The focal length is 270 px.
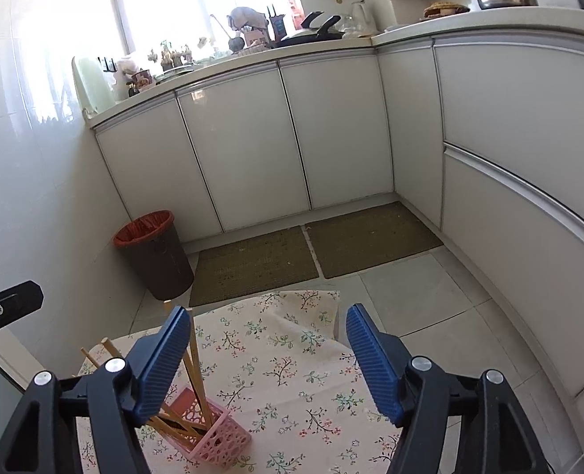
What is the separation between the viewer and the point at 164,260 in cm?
93.8

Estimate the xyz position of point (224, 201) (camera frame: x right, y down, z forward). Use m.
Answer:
(-0.284, -0.154, 1.134)

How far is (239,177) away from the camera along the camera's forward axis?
3.574 ft

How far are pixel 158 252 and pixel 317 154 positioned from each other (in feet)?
2.400

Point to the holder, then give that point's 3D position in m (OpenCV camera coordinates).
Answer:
(221,436), at (-0.077, 0.234, 0.249)

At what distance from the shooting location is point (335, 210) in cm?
125.4

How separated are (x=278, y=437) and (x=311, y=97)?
1051 mm

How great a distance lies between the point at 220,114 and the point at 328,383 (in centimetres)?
95.8

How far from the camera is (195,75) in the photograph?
83.6cm

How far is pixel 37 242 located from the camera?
1.693 feet

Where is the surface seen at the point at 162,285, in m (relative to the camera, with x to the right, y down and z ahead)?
(-0.508, 0.192, 0.979)

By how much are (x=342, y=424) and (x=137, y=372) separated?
0.332 m

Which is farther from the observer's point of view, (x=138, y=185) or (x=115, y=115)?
(x=138, y=185)

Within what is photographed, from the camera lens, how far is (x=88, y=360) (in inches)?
17.53

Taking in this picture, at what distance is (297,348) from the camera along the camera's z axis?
1.403 feet

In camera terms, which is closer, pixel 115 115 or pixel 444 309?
pixel 444 309

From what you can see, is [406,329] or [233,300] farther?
[233,300]

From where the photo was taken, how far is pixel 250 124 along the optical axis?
3.226 ft
